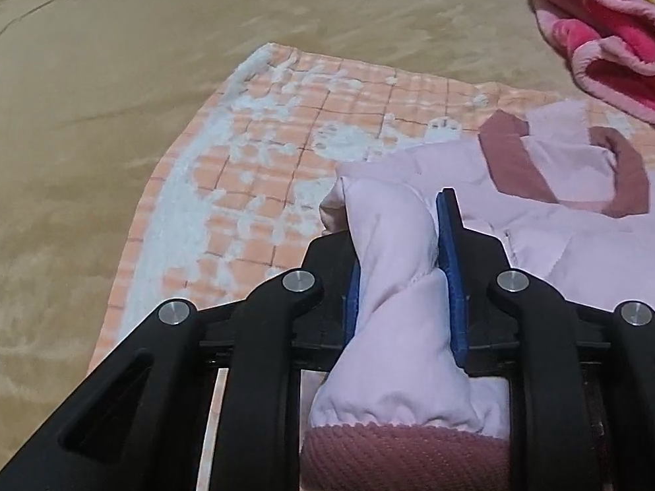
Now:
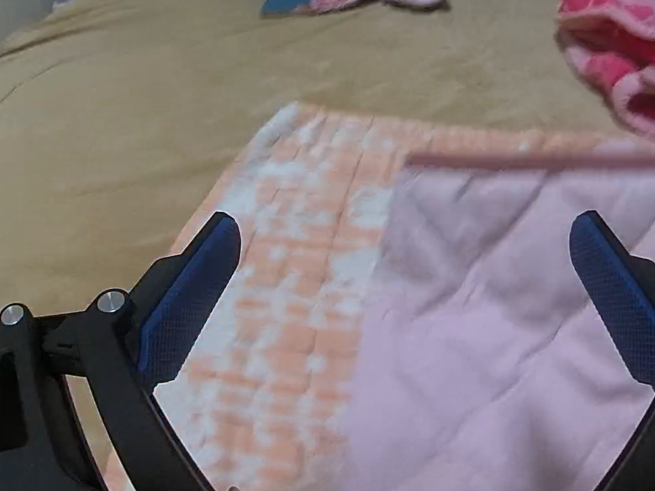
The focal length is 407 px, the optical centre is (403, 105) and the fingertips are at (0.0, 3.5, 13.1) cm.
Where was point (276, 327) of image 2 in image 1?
[242, 242]
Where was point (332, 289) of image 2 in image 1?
[292, 211]
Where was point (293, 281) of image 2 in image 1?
[259, 203]
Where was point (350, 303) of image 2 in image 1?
[308, 224]
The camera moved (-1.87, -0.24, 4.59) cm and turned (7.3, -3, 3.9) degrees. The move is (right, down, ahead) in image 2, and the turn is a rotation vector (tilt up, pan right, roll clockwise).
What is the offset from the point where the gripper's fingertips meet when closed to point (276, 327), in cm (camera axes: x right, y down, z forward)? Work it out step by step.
Same point in image 1: (242, 242)
Lens distortion: too large to triangulate
Depth by eye ≈ 29.6 cm
Right of the camera ≈ -10.8 cm
Down from the camera ≈ 18.8 cm
Offset = (right, down, depth) − fingertips = (-10.8, 18.8, 29.6) − (0.0, 3.5, 13.1) = (-10.8, 15.3, 16.5) cm
Would the fingertips close on that exact spot? no
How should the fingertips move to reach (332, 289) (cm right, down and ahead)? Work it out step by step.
Same point in image 1: (292, 211)
Lens distortion: too large to triangulate
Depth by eye ≈ 33.7 cm
Right of the camera ≈ -6.5 cm
Down from the camera ≈ 16.6 cm
Offset = (right, down, depth) − fingertips = (-6.5, 16.6, 33.7) − (0.0, 3.5, 13.1) = (-6.5, 13.1, 20.6) cm
Would the fingertips close on that exact spot? no
